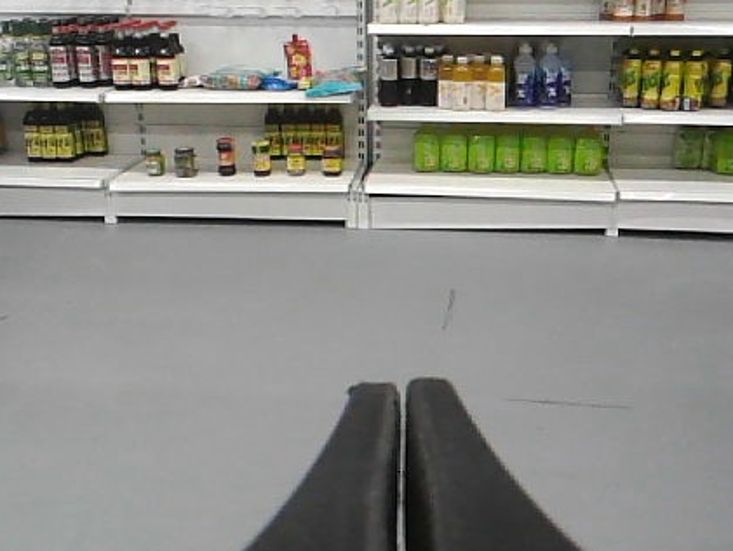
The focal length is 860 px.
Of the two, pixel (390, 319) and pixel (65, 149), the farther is pixel (65, 149).
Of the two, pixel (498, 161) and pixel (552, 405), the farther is pixel (498, 161).
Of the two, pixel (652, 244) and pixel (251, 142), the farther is pixel (251, 142).
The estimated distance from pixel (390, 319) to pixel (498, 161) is 100 centimetres.
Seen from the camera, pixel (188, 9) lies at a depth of 325 centimetres.
